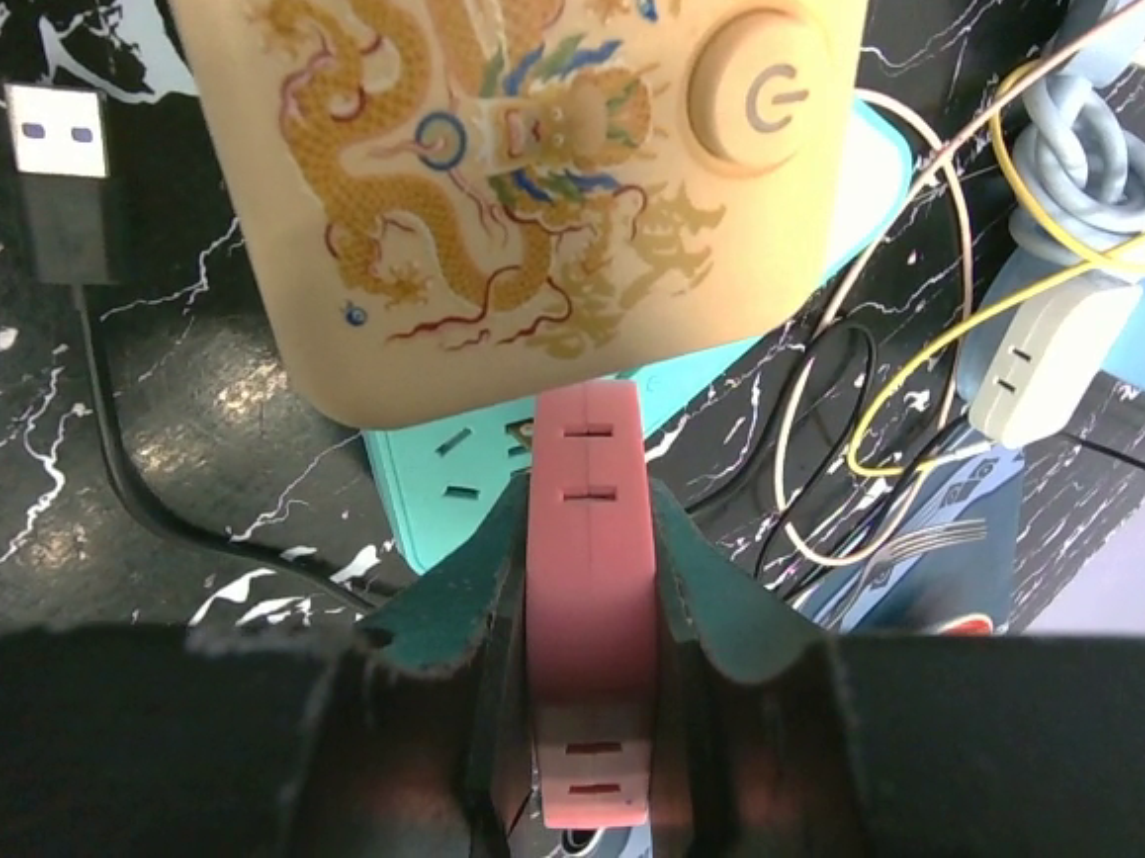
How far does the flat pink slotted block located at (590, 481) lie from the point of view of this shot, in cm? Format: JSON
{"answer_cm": 11.4}
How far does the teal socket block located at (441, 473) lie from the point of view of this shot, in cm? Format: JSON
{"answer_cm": 16.7}
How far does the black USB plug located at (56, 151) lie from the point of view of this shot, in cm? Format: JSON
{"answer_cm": 11.4}
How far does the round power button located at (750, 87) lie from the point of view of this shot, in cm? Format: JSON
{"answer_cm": 6.9}
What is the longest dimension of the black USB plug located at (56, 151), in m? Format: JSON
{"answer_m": 0.029}
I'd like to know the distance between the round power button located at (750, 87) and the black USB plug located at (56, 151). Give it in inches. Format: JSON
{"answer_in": 4.1}
